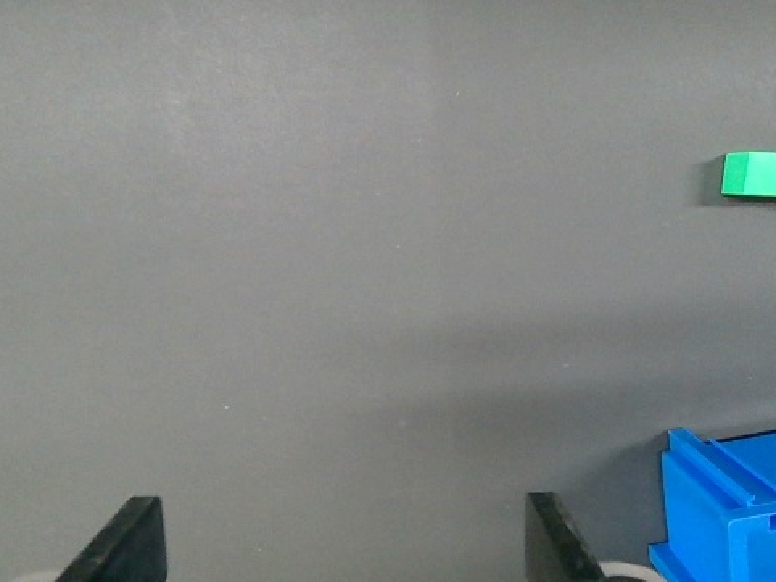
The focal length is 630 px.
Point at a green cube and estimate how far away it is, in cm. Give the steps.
Location: (755, 173)
Edges: (755, 152), (755, 195)
Size in pixels = 195 − 152 = 43 px
True size ≈ 3.5 cm
Depth = focal length × true size ÷ size in pixels = 630 × 3.5 ÷ 43 = 51.3 cm
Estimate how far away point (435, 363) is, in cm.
56.1
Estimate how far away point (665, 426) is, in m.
0.578
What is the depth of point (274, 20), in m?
0.503
